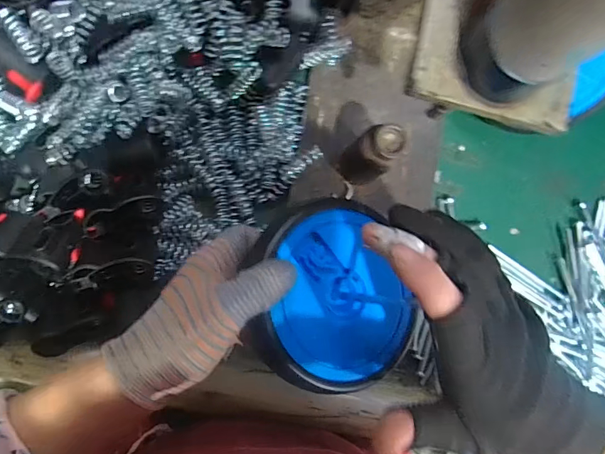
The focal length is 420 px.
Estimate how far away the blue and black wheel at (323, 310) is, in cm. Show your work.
Edges: (329, 197), (329, 393)
Physical size ≈ 13.8 cm
Size in pixels = 393 − 197 = 196 px
Depth = focal length × physical size / size in pixels = 420 × 13.8 / 196 = 29.6 cm
